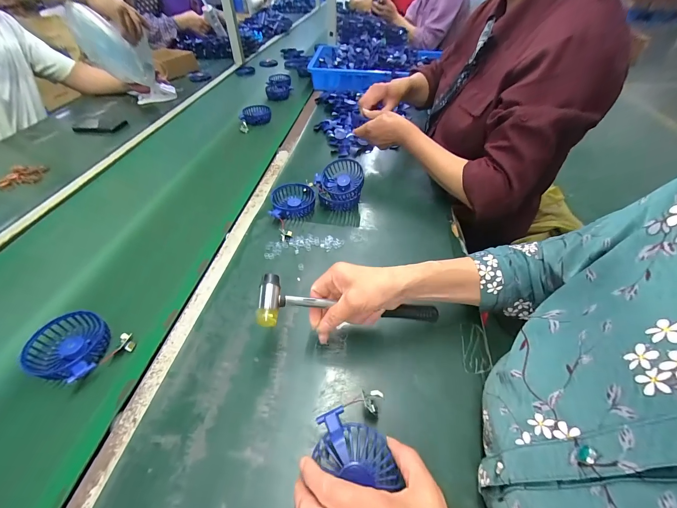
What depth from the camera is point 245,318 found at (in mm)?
418

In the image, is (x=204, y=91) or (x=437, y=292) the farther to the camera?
(x=204, y=91)

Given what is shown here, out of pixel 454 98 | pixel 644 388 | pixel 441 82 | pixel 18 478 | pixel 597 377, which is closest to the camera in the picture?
pixel 644 388

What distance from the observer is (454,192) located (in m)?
0.577

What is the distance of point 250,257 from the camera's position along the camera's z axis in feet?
1.637

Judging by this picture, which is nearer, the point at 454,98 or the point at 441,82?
the point at 454,98

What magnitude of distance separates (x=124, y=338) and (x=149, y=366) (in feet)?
0.209

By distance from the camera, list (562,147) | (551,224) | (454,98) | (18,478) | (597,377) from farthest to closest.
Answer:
(551,224) > (454,98) > (562,147) > (18,478) > (597,377)

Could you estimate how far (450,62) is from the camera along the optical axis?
0.715 metres

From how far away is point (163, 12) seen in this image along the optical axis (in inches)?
54.86

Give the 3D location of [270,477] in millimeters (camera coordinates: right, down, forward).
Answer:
(-70, 230, 298)

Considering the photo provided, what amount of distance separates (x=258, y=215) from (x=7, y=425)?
1.393ft

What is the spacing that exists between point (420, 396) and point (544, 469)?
0.504 feet

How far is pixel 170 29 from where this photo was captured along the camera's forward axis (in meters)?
1.367

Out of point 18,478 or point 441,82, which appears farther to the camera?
point 441,82

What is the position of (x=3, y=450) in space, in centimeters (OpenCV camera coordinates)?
(-36.0, 21.1, 30.9)

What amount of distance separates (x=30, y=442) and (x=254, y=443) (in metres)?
0.250

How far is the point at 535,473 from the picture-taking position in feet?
0.690

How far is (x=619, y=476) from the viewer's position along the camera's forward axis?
6.52 inches

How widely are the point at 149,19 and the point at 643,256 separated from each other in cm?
195.2

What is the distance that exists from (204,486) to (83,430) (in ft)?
0.572

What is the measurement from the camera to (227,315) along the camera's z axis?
42.1 cm

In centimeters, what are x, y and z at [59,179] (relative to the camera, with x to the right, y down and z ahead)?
(-95.4, -25.3, 98.4)
